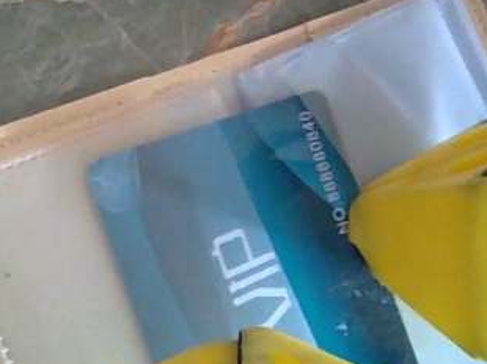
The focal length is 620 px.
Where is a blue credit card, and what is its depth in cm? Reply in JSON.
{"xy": [223, 212], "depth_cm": 12.3}
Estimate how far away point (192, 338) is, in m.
0.116
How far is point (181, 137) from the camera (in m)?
0.125
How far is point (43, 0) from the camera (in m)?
0.123
